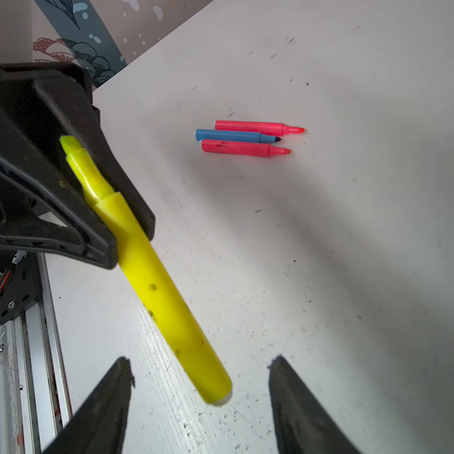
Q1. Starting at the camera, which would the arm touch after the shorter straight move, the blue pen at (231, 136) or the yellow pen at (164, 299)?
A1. the yellow pen

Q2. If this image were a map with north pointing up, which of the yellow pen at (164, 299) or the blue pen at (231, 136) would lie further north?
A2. the blue pen

